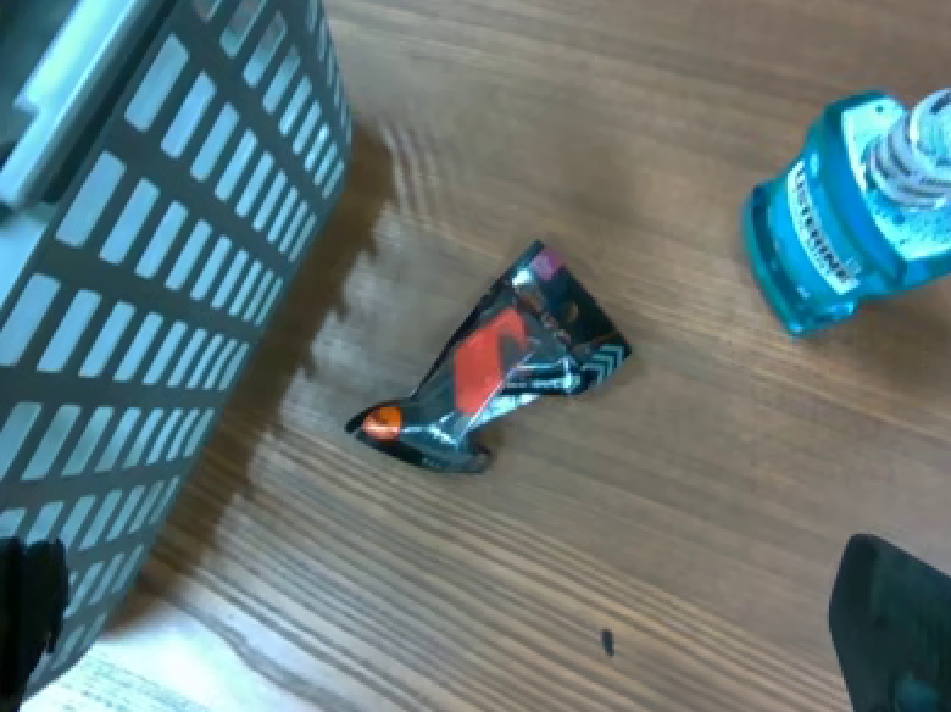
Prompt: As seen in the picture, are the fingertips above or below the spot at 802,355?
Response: Below.

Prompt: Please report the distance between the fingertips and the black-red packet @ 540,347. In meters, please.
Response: 0.313 m.

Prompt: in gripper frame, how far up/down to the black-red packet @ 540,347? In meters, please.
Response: 0.126 m down.

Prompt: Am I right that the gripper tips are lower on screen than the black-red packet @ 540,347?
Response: Yes.

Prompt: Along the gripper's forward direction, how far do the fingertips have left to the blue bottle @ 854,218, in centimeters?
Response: 20.6 cm.

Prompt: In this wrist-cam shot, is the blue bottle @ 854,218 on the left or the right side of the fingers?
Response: Right.

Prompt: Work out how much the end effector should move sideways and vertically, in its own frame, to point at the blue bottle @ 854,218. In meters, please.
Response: 0.154 m right and 0.029 m down.

